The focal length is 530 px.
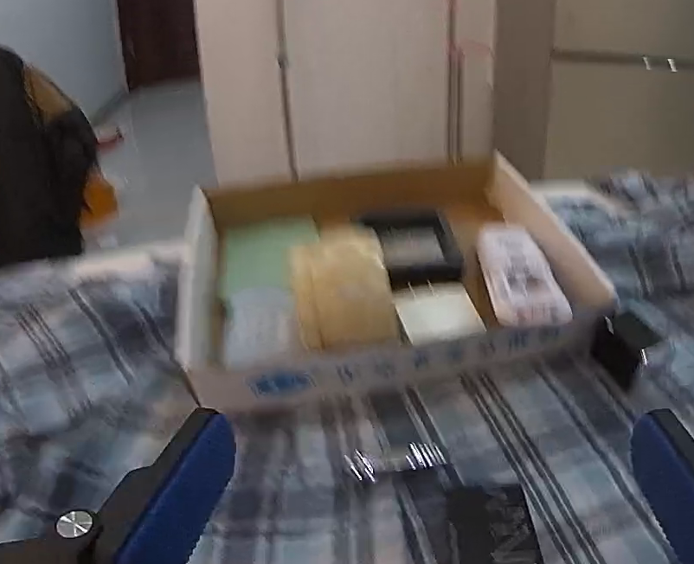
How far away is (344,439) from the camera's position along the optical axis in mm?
259

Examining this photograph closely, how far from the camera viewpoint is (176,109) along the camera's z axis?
134.80 inches

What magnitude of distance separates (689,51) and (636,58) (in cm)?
17.6

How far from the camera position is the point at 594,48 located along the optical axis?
3.652 ft

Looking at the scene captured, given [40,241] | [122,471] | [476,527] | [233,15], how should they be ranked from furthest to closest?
[233,15] > [40,241] > [122,471] > [476,527]

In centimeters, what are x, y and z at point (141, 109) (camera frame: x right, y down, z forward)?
(-153.2, -122.0, 353.5)

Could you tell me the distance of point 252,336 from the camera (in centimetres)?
29.4

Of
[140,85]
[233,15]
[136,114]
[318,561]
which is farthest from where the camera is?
[140,85]

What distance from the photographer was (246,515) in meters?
0.225

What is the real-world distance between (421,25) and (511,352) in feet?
4.851

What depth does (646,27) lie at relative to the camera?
106.9 cm

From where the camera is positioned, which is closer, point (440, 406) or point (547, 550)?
point (547, 550)

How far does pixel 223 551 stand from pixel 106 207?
2.184 meters

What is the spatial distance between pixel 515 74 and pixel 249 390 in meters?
1.414

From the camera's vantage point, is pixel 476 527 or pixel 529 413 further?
pixel 529 413

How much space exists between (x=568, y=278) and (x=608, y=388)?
8.3cm

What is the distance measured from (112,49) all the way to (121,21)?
28.3 centimetres

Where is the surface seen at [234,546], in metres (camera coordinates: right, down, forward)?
(-0.053, 0.116, 0.211)

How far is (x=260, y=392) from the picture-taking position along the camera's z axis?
0.871ft

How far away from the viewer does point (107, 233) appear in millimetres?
2036

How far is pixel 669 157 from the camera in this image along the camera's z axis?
4.233 feet

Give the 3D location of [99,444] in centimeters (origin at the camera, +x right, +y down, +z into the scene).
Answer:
(-13.4, 8.5, 25.4)

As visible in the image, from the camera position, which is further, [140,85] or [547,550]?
[140,85]
